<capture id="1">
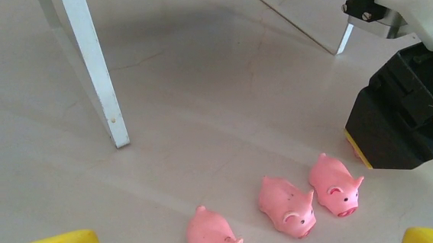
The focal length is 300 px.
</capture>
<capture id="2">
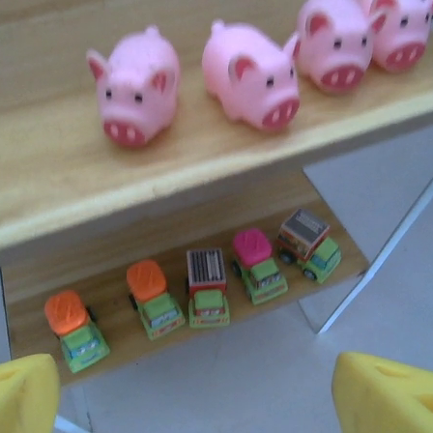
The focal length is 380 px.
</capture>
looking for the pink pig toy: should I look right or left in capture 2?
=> left
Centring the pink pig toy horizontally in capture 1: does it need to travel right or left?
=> left
